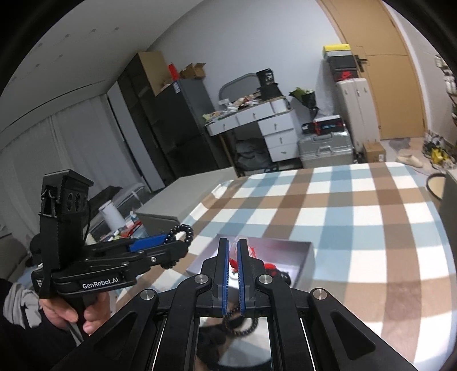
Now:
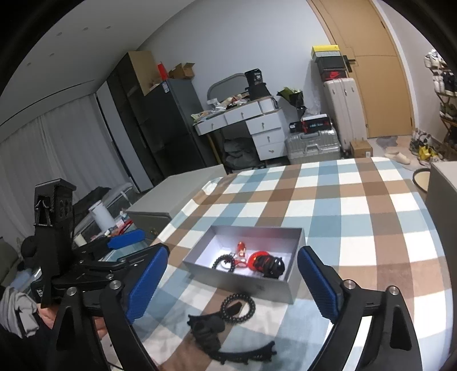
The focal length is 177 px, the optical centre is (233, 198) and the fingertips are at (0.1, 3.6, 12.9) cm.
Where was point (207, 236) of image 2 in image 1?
[214, 243]
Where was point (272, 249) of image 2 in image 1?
[279, 261]
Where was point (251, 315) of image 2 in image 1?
[253, 330]
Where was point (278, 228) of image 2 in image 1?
[285, 241]
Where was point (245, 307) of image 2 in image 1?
[247, 321]
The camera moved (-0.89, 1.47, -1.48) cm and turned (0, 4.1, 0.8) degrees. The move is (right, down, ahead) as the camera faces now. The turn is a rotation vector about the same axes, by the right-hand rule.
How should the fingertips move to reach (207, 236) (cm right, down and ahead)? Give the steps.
In image 1: (214, 243)
Lens distortion: small
With the camera's turn undone = (214, 243) rotated by (0, -4.1, -0.8) degrees = (202, 244)
Parallax in y = 244 - 236 = 8 px, too small to triangulate
Depth: about 33.1 cm
Right of the camera: about -5.0 cm
Down from the camera: about 7.4 cm
Offset = (right, down, depth) - fingertips = (-5.0, 7.4, 33.1) - (0.1, 3.6, 12.9) = (-5.1, 3.8, 20.2) cm
Between the fingers? no
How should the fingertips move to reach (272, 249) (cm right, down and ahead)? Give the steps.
In image 1: (279, 261)
Lens distortion: too large to triangulate
Depth: about 29.8 cm
Right of the camera: about 6.9 cm
Down from the camera: about 9.2 cm
Offset = (right, down, depth) - fingertips = (6.9, 9.2, 29.8) - (0.1, 3.6, 12.9) = (6.8, 5.6, 16.9) cm
Between the fingers? no
